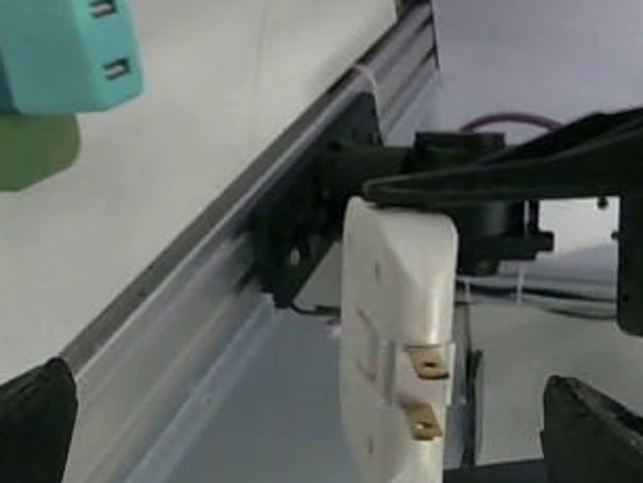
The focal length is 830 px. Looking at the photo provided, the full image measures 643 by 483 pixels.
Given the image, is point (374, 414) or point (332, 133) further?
point (332, 133)

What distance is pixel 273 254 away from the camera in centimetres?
49.1

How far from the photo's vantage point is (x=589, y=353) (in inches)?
40.19

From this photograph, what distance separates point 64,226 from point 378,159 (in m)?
0.242

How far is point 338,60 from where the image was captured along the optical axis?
0.595 meters

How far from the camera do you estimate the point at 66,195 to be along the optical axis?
345mm

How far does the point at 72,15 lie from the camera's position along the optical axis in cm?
23.8

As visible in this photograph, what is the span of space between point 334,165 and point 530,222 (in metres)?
0.132

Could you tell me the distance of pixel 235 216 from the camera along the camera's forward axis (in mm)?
466

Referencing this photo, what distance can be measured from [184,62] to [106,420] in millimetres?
179

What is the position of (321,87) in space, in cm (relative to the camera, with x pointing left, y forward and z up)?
(0.0, 56.9, 10.4)

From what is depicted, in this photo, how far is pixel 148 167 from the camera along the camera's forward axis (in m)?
0.396

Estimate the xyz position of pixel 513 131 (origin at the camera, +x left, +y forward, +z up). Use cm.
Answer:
(-18.8, 81.2, 10.7)

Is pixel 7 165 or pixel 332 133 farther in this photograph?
pixel 332 133

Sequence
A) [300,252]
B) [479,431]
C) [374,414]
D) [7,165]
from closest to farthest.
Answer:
[374,414], [7,165], [300,252], [479,431]

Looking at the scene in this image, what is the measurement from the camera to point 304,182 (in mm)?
526

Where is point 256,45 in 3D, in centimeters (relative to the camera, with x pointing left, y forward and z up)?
(3.8, 48.6, 11.3)

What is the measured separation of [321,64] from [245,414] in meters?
0.241

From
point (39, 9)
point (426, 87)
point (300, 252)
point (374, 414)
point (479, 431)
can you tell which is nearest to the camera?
point (374, 414)

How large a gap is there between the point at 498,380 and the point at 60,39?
3.057ft

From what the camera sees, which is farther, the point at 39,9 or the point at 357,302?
the point at 39,9

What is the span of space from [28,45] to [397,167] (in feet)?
1.021

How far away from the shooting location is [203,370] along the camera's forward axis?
442 millimetres
